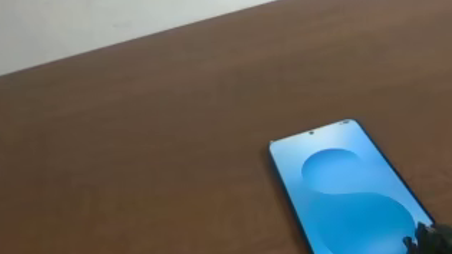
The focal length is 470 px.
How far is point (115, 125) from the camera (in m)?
0.46
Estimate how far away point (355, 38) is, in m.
0.50
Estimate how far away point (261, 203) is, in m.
0.33
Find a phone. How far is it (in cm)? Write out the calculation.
Position in the image: (359, 210)
Endpoints: (309, 242), (415, 198)
Span in pixels = √((415 − 309)² + (242 − 198)²) = 115 px
Actual span ≈ 7.4 cm
Depth = focal length × actual span ÷ span in pixels = 470 × 7.4 ÷ 115 = 30.2 cm
